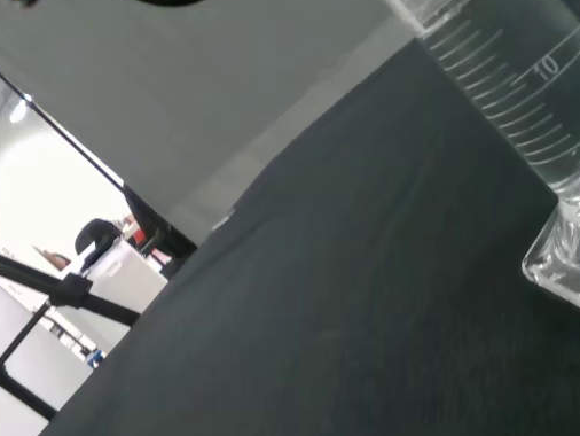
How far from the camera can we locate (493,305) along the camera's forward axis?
19.1 centimetres

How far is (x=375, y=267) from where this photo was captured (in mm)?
289

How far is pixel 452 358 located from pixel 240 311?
0.787 feet

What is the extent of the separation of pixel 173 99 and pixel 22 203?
4.537m

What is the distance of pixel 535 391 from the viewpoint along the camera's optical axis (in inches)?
5.90

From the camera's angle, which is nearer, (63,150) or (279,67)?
(279,67)

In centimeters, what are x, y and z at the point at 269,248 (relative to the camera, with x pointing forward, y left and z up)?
(49.5, 1.4, -2.2)

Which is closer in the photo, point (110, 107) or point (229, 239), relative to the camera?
point (229, 239)

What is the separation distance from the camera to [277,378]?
27.6 cm

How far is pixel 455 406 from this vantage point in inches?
6.59

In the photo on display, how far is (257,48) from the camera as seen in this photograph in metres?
1.729

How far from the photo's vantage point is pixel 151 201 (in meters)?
2.225

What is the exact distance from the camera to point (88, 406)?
559mm

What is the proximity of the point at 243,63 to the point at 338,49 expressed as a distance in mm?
268

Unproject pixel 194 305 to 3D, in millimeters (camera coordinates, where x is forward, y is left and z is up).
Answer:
(552, 76, -70)

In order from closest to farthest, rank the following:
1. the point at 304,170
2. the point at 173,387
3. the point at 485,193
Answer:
1. the point at 485,193
2. the point at 173,387
3. the point at 304,170

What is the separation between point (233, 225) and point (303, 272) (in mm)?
380

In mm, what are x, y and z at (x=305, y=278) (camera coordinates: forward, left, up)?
(361, -8, -31)

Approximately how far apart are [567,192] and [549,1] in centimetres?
4.1

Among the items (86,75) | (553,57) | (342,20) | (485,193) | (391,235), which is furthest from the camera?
(86,75)

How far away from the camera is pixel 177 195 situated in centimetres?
217.7

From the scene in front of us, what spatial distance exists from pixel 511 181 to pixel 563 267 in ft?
0.296
